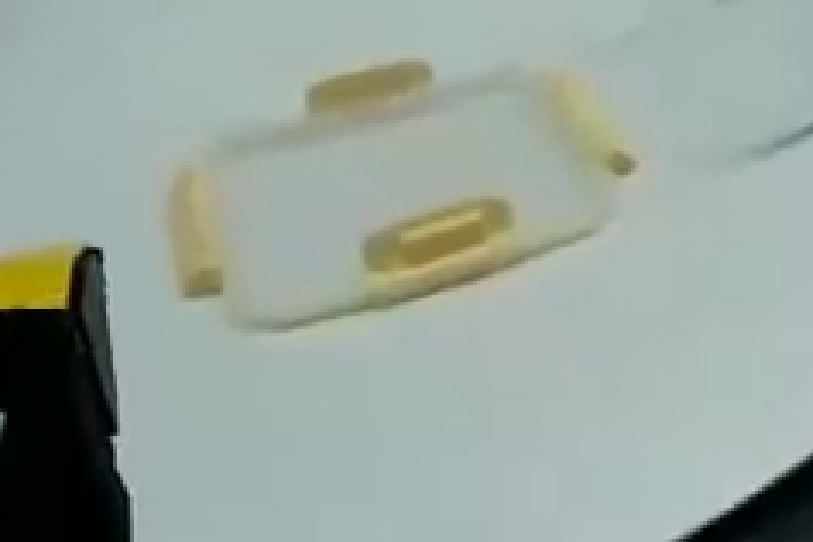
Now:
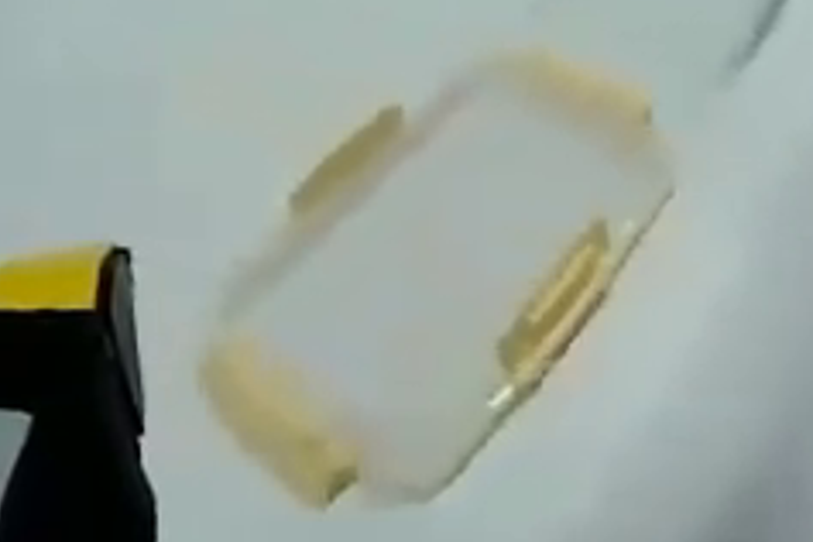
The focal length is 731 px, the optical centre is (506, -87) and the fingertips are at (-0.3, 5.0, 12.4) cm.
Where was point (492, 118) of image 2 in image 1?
[499, 108]
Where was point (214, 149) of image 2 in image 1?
[286, 54]
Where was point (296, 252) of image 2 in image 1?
[290, 140]
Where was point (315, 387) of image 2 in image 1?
[231, 223]
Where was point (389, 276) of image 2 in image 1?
[345, 179]
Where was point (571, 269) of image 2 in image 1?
[459, 218]
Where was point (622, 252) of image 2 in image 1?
[529, 246]
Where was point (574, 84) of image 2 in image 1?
[573, 112]
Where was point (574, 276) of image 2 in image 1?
[460, 226]
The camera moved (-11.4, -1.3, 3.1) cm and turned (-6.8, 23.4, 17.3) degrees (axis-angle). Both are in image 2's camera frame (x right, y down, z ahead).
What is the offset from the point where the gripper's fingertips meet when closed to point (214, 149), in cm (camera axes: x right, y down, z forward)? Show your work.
Same point in image 1: (286, 54)
Lens distortion: too large to triangulate
Depth by eye ≈ 29.4 cm
Right of the camera ≈ -13.0 cm
Down from the camera ≈ 10.5 cm
Offset = (right, down, depth) - fingertips = (-13.0, 10.5, 29.4) - (-0.3, 5.0, 12.4) = (-12.7, 5.5, 17.0) cm
Between the fingers? no
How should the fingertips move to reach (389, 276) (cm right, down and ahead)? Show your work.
Same point in image 1: (345, 179)
Lens distortion: significant, but it mostly cancels in the depth
Without the rotation = (345, 179) rotated by (6.8, -23.4, -17.3) degrees = (93, 208)
Disparity in x = 93 - 389 = -296 px
Pixels from centre = 93 - 506 = -413 px
Depth = (focal length · move right - pixels from centre · move ahead) / disparity = (731 · (-11.4) - (-413) · 3.1) / (-296) = (-8333.4 - (-1280.3)) / (-296) = -7053.1 / (-296) = 23.8 cm
Right of the camera ≈ -4.2 cm
Down from the camera ≈ 13.1 cm
Offset = (right, down, depth) - fingertips = (-4.2, 13.1, 23.8) - (-0.3, 5.0, 12.4) = (-3.9, 8.1, 11.4) cm
Between the fingers? no
